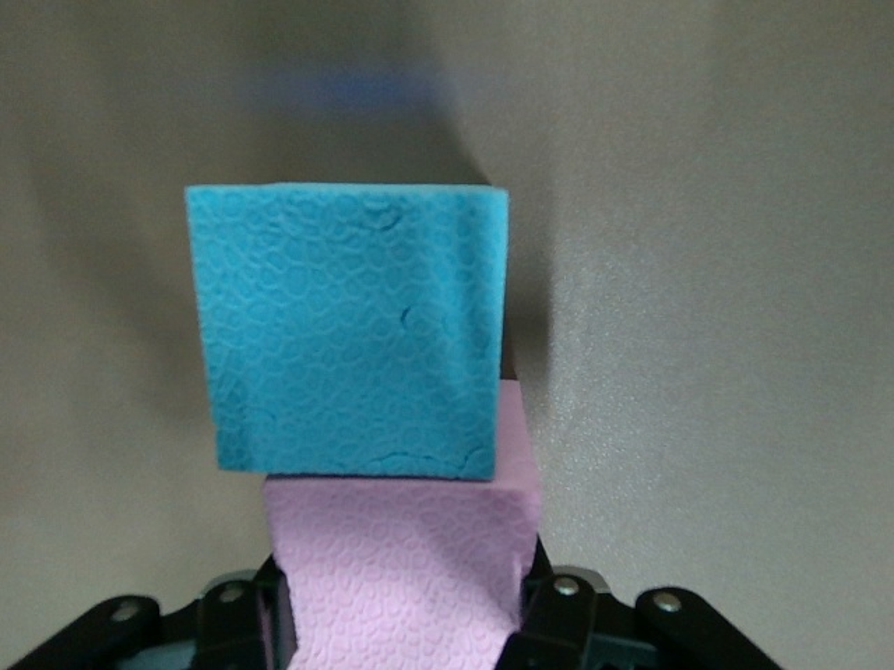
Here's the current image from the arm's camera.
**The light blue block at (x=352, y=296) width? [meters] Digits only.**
0.059

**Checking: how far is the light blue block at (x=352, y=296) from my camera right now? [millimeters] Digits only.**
104

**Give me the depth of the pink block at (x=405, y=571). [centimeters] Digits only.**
11.5

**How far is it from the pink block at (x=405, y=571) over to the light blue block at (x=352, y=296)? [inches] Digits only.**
2.3

